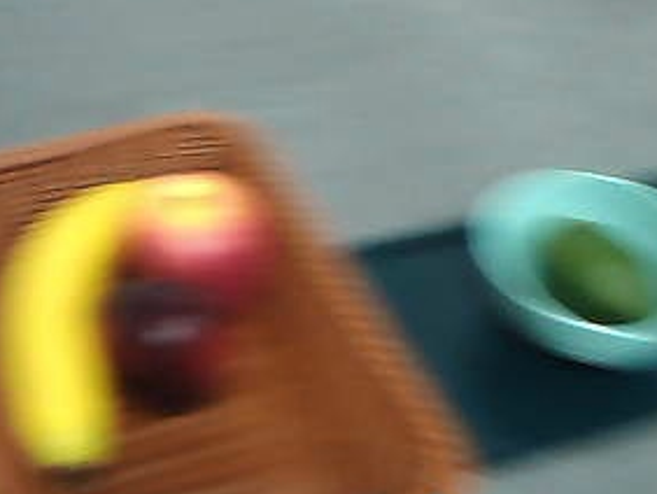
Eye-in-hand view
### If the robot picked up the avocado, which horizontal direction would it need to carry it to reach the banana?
Left.

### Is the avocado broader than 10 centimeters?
No.

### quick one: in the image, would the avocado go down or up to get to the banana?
Down.

